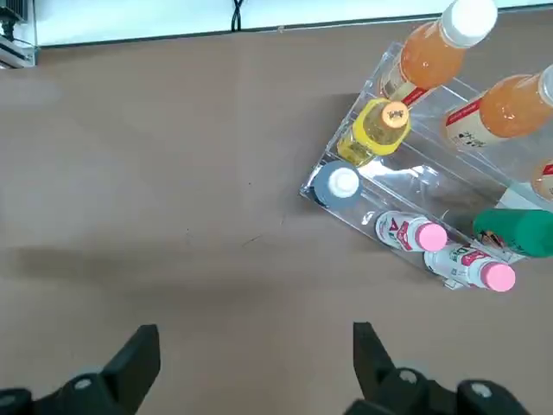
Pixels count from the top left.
Input: Along the approach direction, how far is the green bottle past the fingertips? A rough figure will do.
Output: 0.29 m
Input: can u tell if the green bottle is left or right of gripper
Output: Right
